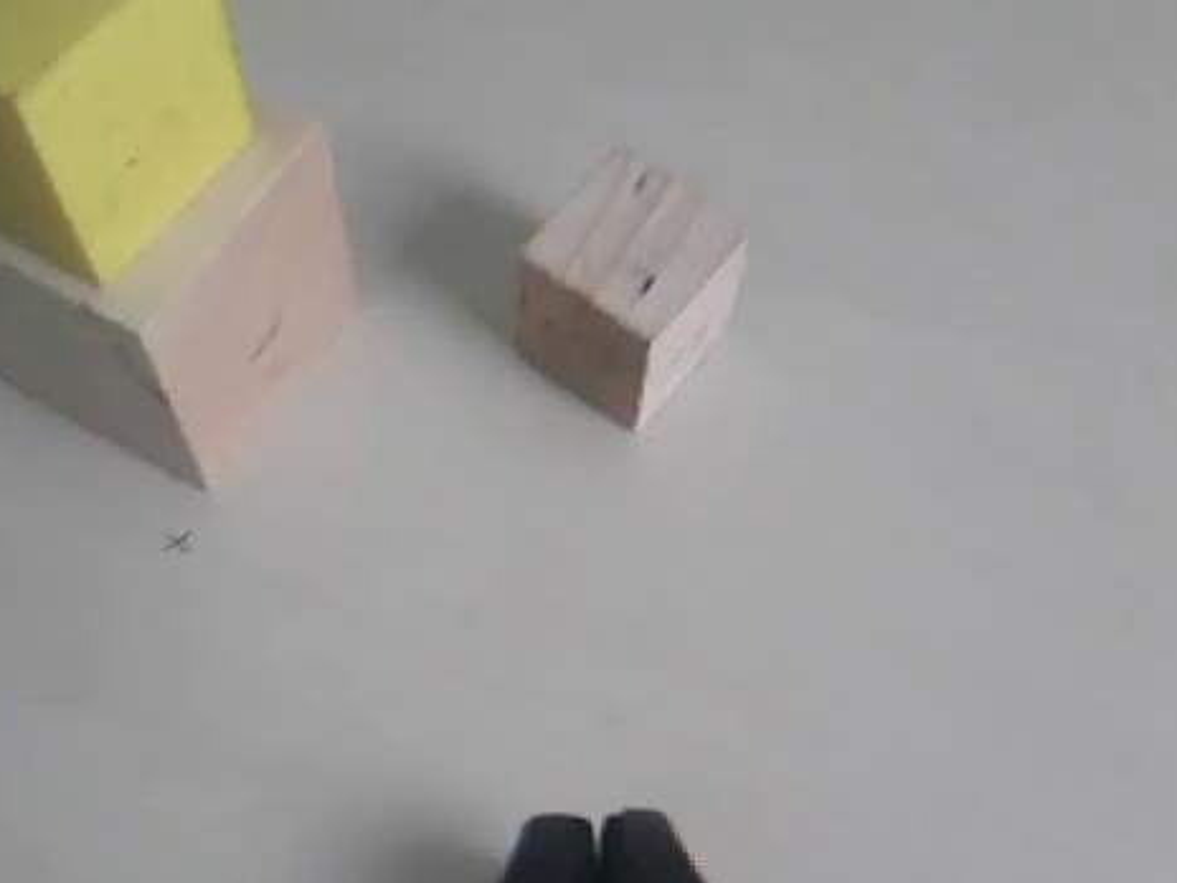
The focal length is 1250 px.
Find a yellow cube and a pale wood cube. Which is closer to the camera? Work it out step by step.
Yellow cube: pixel (64, 120), depth ≈ 26.9 cm
Pale wood cube: pixel (632, 272), depth ≈ 35.4 cm
Depths: 26.9 < 35.4
Answer: yellow cube
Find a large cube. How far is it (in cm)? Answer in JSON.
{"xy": [171, 356], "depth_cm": 31.9}
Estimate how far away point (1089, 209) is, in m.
0.434
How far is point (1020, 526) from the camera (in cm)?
38.1
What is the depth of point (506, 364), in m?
0.400
